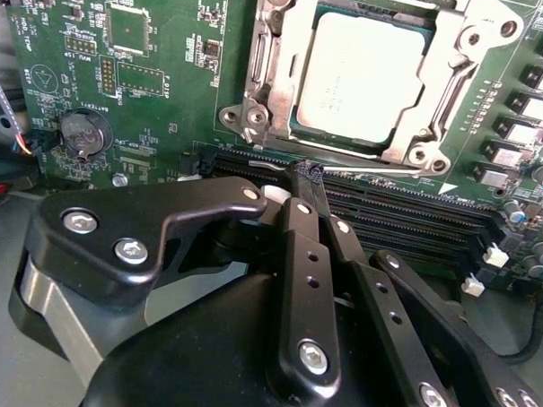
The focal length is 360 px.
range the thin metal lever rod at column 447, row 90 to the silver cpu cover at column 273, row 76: 66 mm
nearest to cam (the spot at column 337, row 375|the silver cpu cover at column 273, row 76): the spot at column 337, row 375
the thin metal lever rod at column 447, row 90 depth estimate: 132 mm
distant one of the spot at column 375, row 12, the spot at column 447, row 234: the spot at column 447, row 234
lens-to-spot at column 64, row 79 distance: 156 mm
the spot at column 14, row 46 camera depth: 151 mm
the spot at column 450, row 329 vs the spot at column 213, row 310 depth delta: 21 mm
